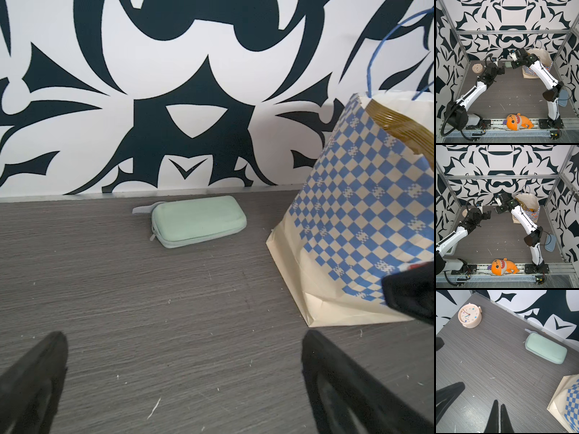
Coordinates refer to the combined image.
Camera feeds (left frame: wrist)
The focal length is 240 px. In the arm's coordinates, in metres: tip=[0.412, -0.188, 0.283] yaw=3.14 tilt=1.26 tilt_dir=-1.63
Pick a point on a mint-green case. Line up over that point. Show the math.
Mint-green case: at (197, 221)
Where the gripper would land: (142, 427)
Offset right in the picture ≈ 0.069 m
Offset up in the picture ≈ 0.263 m
Picture right, in the arm's axes = (cos(yaw), sin(yaw)) = (cos(3.14), sin(3.14)) = (-1.000, 0.002)
Picture up, in the arm's axes = (-sin(yaw), cos(yaw)) = (-0.002, -1.000)
Move = offset right * picture right + offset up * picture up = 0.069 * (-1.000, 0.002) + 0.263 * (-0.002, -1.000) = (-0.070, -0.263) m
Target = tip + move = (0.412, -0.188) + (-0.070, -0.263) = (0.342, -0.451) m
Distance to move = sqrt((-0.070)^2 + (-0.263)^2) = 0.272 m
Already lined up (within 0.02 m)? 0.272 >= 0.02, so no
